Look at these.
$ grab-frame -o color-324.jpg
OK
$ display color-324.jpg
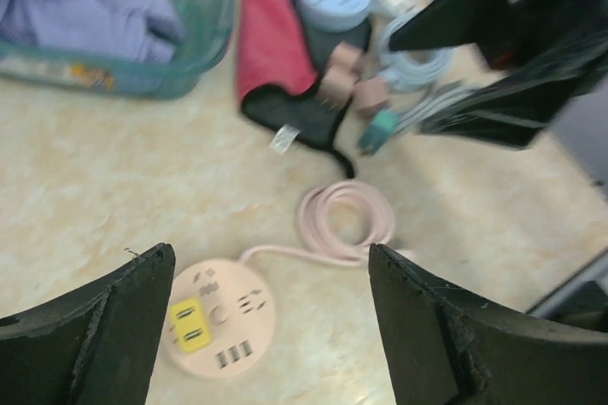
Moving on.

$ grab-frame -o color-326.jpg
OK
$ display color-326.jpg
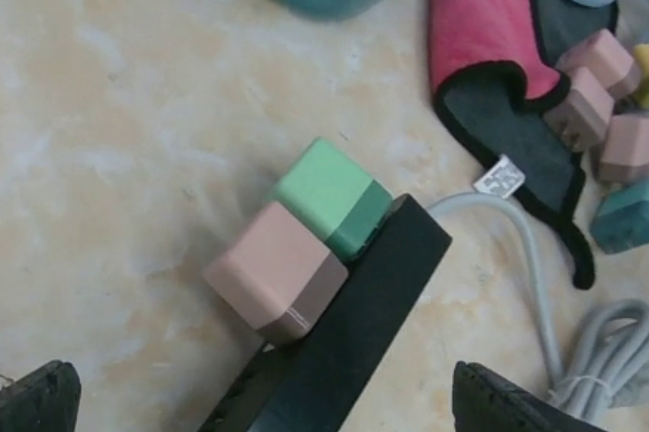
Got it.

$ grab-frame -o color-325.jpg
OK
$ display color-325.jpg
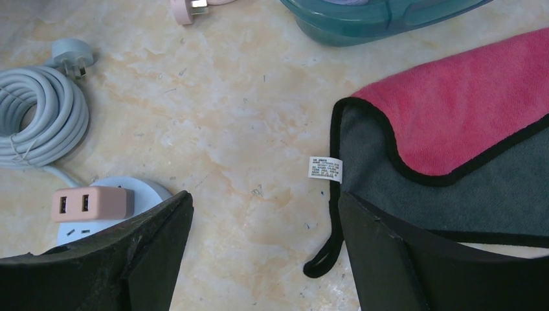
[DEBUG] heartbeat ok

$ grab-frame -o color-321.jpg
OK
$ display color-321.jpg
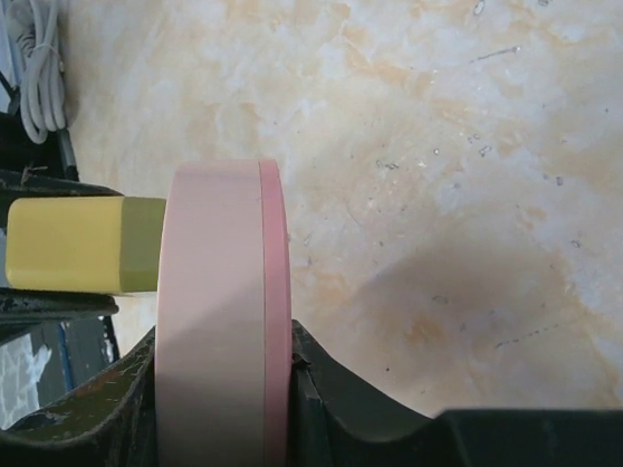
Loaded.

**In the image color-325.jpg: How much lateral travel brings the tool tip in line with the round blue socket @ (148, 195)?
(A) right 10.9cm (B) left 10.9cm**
B

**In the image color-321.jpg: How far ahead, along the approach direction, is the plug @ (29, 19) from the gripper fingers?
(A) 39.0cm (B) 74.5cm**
A

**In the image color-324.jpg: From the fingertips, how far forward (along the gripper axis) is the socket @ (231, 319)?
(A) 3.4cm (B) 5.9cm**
B

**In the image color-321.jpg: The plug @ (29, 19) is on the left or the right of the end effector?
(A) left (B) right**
A

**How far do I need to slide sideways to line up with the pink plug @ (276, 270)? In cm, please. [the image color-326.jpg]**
Right 0.5cm.

